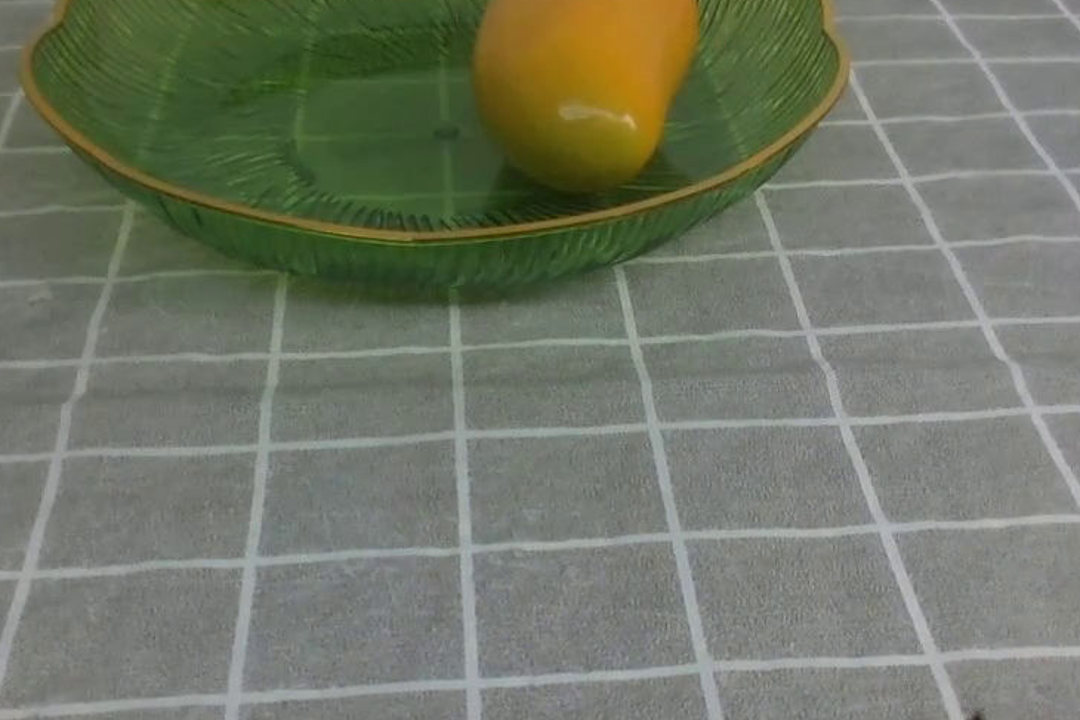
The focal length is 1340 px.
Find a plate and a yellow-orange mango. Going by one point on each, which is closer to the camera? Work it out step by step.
Plate: pixel (250, 77), depth ≈ 45.8 cm
Yellow-orange mango: pixel (586, 33), depth ≈ 37.3 cm
Comparison: 37.3 < 45.8
Closer to the camera: yellow-orange mango
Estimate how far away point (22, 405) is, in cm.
33.6
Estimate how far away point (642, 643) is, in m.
0.28
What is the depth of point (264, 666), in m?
0.27
